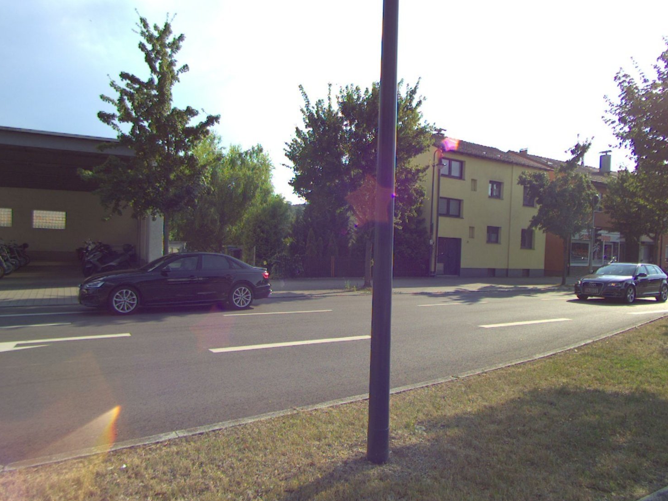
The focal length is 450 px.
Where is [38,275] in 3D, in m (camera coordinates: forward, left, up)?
(17.03, 11.54, -0.92)

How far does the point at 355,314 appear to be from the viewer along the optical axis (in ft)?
34.9

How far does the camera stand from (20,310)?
9.94 metres

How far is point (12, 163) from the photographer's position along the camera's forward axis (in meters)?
21.1

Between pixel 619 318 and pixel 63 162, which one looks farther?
pixel 63 162

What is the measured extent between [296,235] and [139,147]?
13.1 m

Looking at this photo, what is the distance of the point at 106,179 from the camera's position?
13.3 m

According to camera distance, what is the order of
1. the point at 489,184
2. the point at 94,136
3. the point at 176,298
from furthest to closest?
the point at 489,184
the point at 94,136
the point at 176,298

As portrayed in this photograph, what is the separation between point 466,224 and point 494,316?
695 inches

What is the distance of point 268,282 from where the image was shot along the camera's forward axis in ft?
40.0

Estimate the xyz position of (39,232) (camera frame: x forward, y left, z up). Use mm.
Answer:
(31229, 21054, 1233)

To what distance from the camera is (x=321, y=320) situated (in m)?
9.52

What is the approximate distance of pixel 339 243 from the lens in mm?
28088

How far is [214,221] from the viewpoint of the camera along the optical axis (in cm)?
2647

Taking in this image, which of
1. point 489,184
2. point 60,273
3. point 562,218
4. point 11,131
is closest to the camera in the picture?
point 11,131

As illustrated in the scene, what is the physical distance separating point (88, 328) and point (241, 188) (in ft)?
68.9

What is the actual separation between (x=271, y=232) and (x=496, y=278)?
12.6 m

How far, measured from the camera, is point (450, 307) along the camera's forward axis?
12566mm

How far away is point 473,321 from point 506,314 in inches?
66.9

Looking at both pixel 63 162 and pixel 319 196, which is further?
pixel 63 162

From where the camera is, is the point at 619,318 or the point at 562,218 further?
the point at 562,218

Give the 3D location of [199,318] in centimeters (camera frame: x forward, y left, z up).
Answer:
(932, 283, -139)

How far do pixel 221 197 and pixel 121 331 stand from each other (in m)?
20.7
